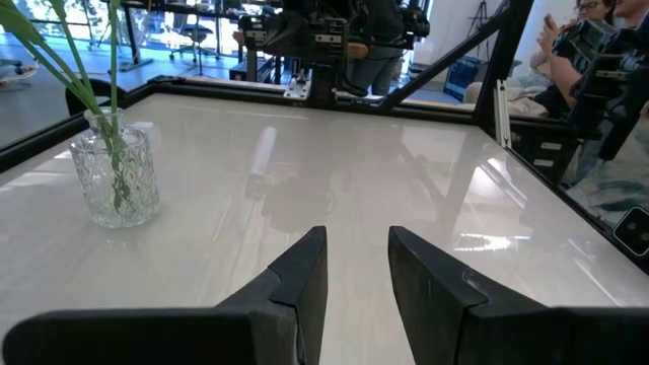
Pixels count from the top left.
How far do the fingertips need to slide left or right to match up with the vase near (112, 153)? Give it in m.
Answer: 0.209 m left
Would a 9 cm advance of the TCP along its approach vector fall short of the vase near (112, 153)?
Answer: Yep
